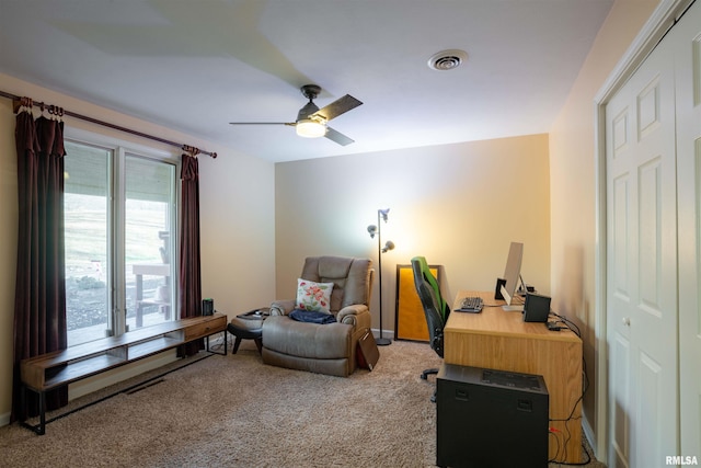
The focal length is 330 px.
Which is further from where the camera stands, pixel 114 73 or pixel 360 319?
pixel 360 319

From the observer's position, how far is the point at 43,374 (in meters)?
2.20

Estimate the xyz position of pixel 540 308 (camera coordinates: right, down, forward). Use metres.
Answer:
(1.24, 0.48, 2.17)

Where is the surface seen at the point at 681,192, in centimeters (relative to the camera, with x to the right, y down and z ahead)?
(112, -14, 113)

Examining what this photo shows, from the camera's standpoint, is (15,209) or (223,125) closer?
(15,209)

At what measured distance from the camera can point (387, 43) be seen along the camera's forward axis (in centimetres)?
194

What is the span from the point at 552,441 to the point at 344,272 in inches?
97.2

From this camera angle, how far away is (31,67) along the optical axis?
2.22 meters

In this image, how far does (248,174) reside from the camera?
4.52 metres

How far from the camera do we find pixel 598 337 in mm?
1851

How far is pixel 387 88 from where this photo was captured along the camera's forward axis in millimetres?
2537

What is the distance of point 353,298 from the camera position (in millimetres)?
3742

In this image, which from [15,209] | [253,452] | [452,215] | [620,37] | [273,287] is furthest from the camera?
[273,287]

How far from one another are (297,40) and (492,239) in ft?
10.0

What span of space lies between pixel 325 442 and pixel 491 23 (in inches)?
102

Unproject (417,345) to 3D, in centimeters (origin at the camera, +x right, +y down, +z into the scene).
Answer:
(81, 134, 400)

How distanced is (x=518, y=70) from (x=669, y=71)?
1.21m

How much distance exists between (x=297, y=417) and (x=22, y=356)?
198cm

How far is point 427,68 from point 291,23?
953 millimetres

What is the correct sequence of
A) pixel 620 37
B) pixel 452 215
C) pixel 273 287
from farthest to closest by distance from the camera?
pixel 273 287 > pixel 452 215 > pixel 620 37

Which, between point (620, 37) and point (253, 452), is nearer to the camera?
point (620, 37)

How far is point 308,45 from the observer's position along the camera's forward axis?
1953 millimetres

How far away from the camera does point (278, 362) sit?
3.33 metres
